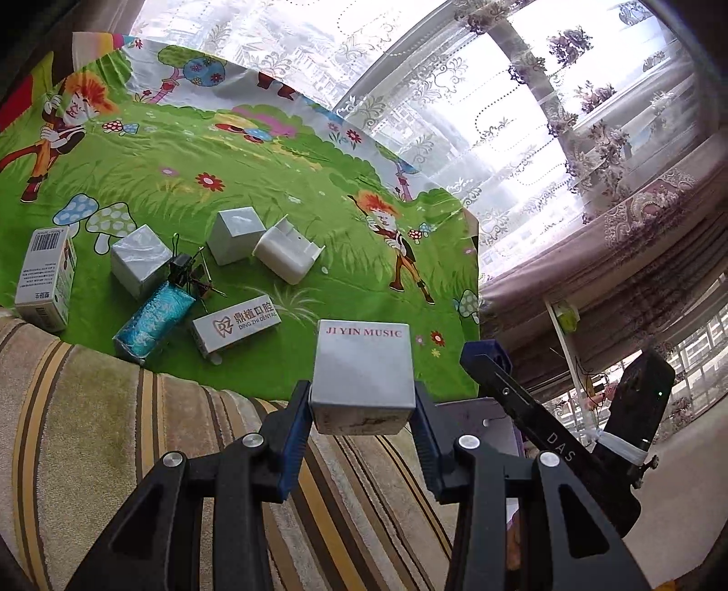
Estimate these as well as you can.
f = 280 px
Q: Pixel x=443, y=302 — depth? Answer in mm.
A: 501mm
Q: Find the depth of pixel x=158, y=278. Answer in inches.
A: 7.0in
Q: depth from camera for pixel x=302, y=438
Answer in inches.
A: 3.6in
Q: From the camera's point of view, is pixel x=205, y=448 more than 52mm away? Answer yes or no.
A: yes
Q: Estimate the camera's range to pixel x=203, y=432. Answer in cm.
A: 12.6cm
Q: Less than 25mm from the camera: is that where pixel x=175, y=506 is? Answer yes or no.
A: no
